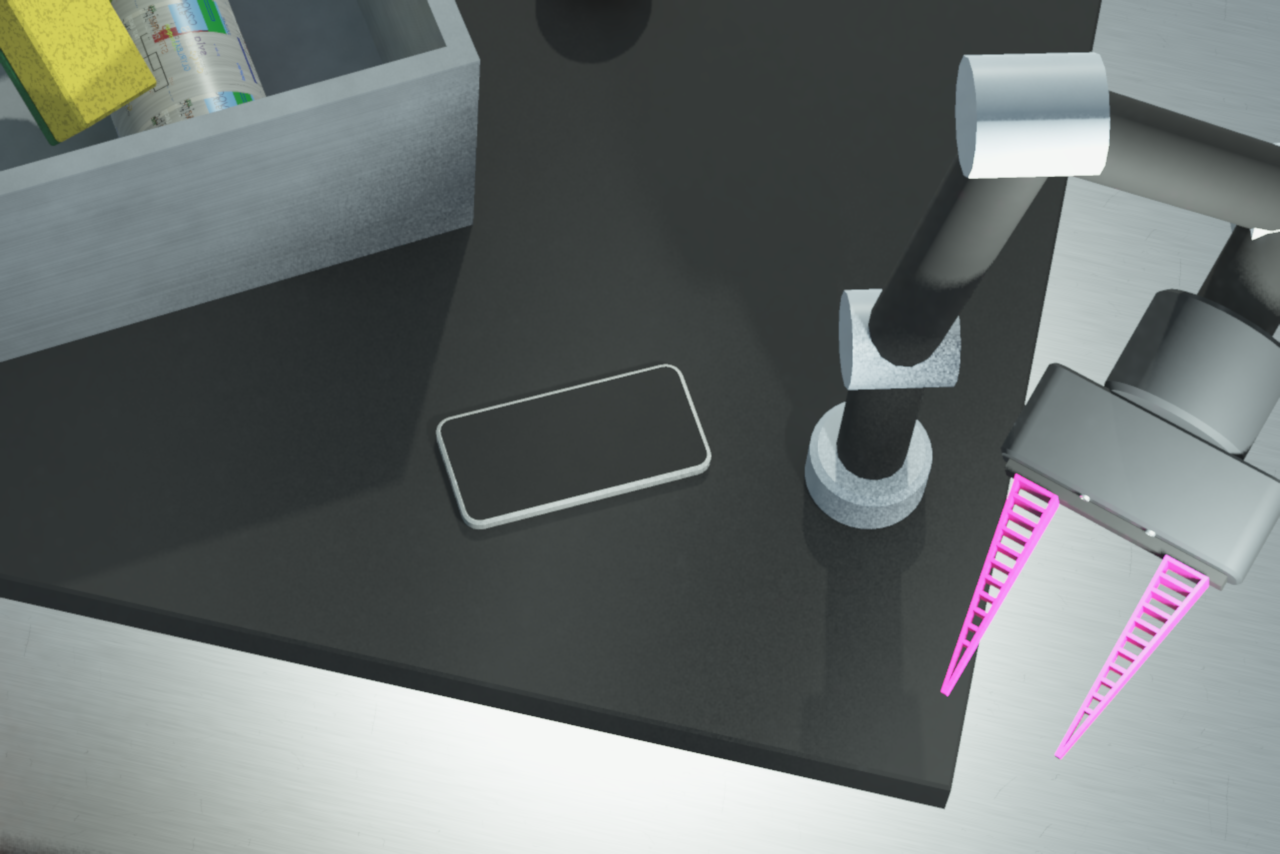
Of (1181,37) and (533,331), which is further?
(1181,37)

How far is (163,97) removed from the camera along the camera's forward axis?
2.101 meters

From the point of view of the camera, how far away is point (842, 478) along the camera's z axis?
2.071 m

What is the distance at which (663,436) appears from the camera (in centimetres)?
210.7

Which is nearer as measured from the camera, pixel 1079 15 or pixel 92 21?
pixel 92 21

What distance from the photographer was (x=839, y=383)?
2.139 meters

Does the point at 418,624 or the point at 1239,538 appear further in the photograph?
the point at 418,624

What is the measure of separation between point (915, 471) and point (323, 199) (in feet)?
1.188

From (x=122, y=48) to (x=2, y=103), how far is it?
0.162 meters

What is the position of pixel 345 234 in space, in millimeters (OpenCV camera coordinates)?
(-167, -109, 2132)

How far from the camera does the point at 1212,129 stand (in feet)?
5.468

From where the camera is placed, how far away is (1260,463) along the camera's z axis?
2974mm

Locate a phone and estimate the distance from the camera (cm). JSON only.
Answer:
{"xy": [572, 446], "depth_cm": 210.0}

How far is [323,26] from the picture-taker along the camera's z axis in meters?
2.230

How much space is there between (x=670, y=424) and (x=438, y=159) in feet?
0.648

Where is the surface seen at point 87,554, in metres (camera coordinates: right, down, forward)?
(-0.303, 0.070, 2.059)

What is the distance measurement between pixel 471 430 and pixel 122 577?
211mm

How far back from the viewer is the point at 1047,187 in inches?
87.04
